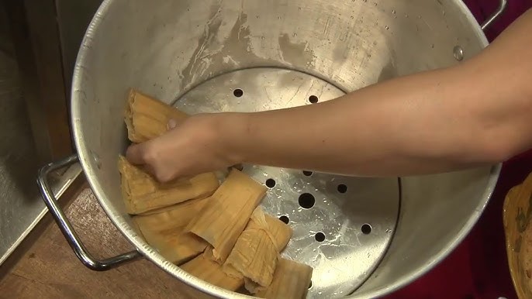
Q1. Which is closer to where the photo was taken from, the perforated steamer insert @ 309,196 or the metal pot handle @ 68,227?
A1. the metal pot handle

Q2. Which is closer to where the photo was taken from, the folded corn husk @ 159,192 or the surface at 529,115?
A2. the surface at 529,115

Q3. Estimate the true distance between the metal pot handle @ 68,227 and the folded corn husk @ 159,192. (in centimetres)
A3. around 15.2 centimetres

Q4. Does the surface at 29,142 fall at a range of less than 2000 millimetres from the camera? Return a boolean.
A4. true

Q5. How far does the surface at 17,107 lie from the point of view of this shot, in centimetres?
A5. around 122.7 centimetres

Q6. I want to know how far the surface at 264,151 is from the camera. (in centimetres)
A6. around 95.6 centimetres

